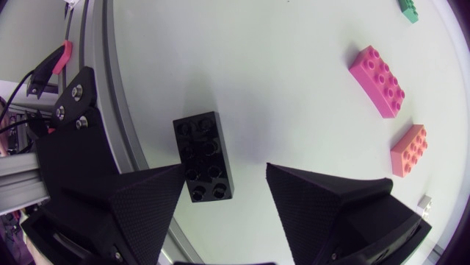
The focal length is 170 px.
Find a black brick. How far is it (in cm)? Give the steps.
Location: (204, 156)
Edges: (194, 114), (212, 201)
Apparent span = sqrt((212 - 194)^2 + (201 - 114)^2) = 89 px
Actual span ≈ 6.3 cm
Distance from the camera = focal length * actual span / apparent span = 170 * 6.3 / 89 = 12.0 cm
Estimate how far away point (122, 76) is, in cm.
14.1
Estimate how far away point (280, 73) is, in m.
0.125
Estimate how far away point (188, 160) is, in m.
0.114
